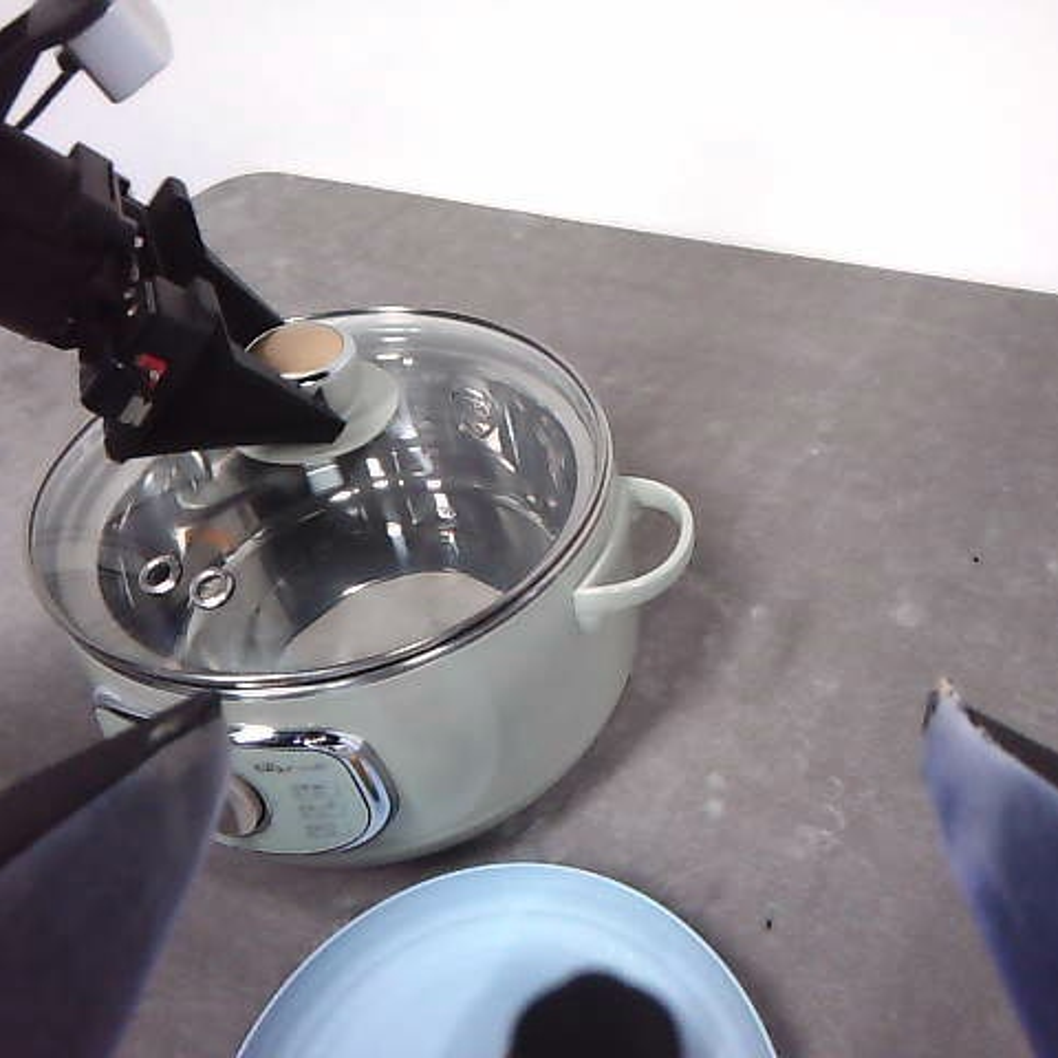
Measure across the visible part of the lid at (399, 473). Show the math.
Physical span ≈ 22.7 cm
Edges: (70, 630), (583, 386)
Span in the image = √((583 − 70)² + (630 − 386)²) = 568 px
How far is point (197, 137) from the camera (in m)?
1.032
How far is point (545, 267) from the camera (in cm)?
81.0
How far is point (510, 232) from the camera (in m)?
0.865
